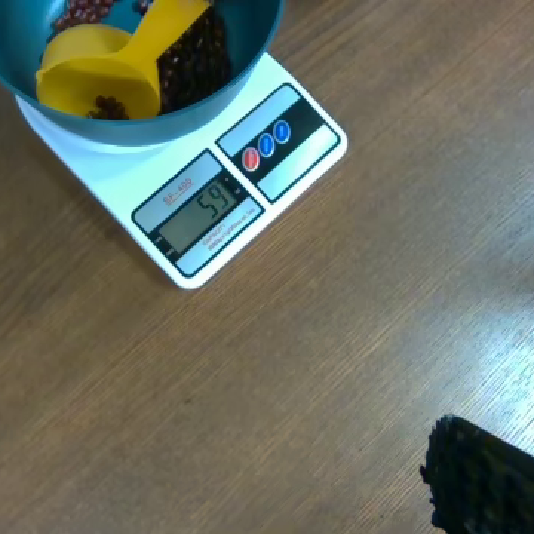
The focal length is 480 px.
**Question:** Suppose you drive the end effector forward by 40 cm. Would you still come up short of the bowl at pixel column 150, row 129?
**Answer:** nope

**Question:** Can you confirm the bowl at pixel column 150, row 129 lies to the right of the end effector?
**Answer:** nope

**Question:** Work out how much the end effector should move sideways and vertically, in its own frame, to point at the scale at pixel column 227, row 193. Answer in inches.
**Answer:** 0.4 right; 0.9 down

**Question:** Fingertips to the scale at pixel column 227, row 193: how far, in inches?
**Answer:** 9.2

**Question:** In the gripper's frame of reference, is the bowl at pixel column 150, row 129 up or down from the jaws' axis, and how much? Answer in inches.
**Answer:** 1.1 up

